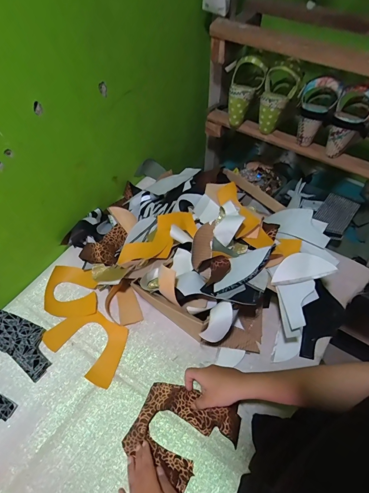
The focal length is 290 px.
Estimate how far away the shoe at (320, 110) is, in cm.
66.6
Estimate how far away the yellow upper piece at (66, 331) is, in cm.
59.9
